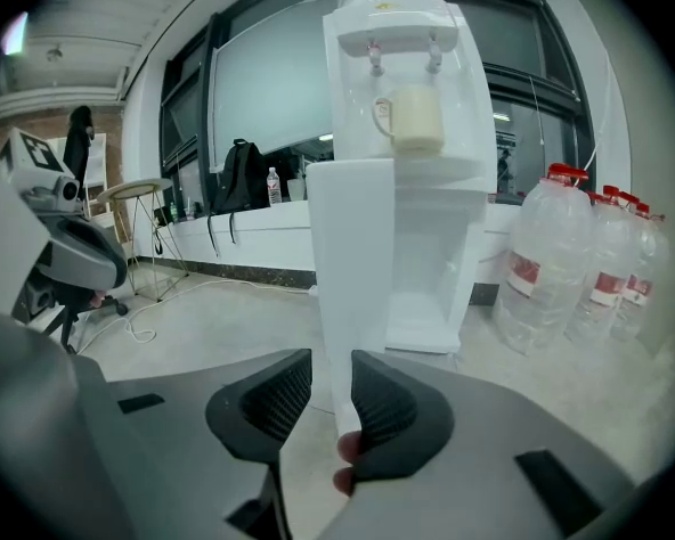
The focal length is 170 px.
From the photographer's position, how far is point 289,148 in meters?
0.968

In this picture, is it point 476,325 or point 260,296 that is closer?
point 476,325

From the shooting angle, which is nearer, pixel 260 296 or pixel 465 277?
pixel 465 277

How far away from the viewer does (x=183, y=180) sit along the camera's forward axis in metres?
1.387

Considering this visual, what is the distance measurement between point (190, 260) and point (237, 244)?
63.0cm

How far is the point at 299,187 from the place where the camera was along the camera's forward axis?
2.451ft

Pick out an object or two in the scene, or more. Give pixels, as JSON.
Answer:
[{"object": "water dispenser", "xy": [405, 119]}]

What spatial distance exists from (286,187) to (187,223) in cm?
76.1

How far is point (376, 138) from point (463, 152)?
0.143 meters

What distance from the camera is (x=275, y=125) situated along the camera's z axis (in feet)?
2.871

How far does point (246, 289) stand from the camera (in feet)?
2.711

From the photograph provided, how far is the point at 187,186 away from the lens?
1383 mm

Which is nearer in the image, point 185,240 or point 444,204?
point 444,204

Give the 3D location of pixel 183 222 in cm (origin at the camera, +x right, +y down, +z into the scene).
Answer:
(-112.6, -34.0, 96.9)

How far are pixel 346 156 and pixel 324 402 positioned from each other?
0.494 meters

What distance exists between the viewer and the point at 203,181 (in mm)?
1089

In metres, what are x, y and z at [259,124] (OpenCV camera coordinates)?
(-0.528, -0.994, 0.895)

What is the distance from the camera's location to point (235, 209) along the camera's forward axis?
2.829ft
